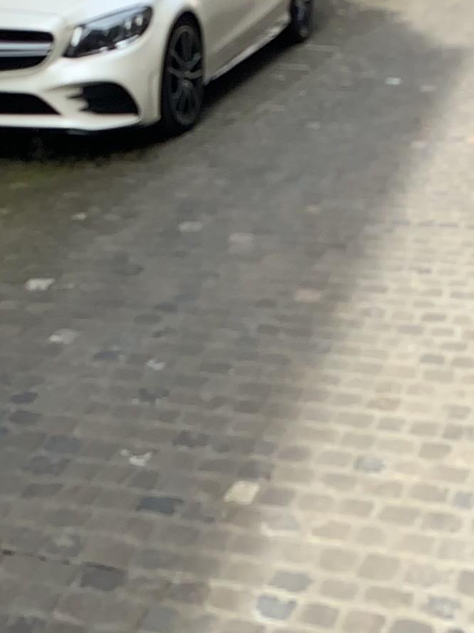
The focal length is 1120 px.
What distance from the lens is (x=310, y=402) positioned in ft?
10.4

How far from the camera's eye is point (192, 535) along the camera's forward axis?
2.63 metres

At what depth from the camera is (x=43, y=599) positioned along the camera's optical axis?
245 cm

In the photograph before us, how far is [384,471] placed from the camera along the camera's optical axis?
2823 mm

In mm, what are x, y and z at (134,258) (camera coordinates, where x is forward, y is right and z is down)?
(4316, -394, -225)

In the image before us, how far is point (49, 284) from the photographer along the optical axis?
4.12 metres

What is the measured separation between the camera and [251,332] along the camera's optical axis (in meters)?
3.62

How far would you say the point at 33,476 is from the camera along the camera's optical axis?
9.54 ft

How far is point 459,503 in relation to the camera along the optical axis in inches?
105

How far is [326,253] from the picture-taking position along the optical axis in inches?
167
